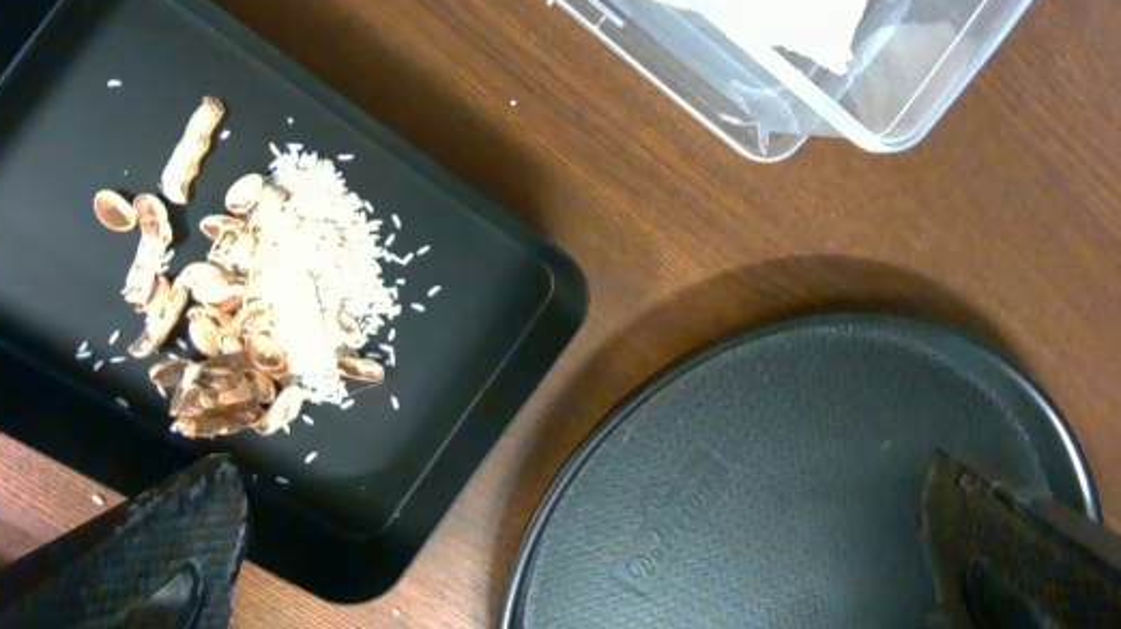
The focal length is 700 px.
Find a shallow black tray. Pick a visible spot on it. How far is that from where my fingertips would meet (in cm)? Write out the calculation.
Where the fingertips would meet: pixel (583, 491), depth ≈ 9.5 cm
Shallow black tray: pixel (65, 18), depth ≈ 29.4 cm
Forward = object depth − fingertip depth = 29.4 − 9.5 = 19.9 cm
Right of the fingertips ≈ -22.3 cm
Down from the fingertips ≈ -13.0 cm
Straight-line distance = √(forward² + right² + down²) = √(19.9² + (-22.3)² + (-13.0)²) = 32.6 cm
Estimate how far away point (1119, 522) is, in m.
0.441
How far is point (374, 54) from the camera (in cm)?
32.3
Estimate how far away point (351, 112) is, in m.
0.310
